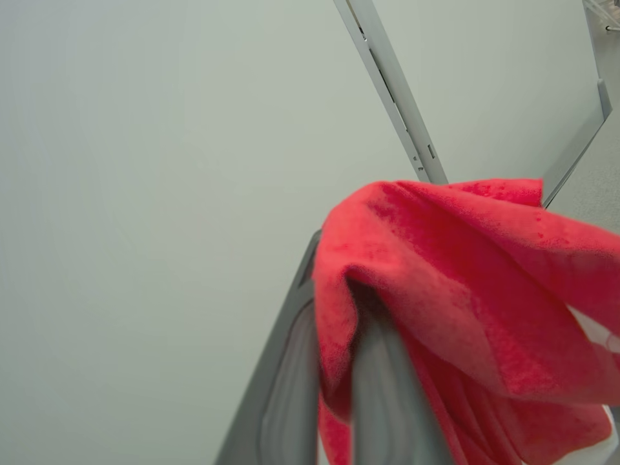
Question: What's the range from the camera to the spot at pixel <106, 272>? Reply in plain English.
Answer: About 46.6 cm.

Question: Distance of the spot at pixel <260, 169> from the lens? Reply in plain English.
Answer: 56.7 cm.

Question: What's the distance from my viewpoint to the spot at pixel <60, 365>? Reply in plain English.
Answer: Estimated at 44.7 cm.

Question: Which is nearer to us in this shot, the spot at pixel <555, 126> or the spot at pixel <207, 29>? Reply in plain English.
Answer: The spot at pixel <207, 29> sits closer.

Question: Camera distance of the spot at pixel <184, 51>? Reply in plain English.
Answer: 48.2 cm from the camera.

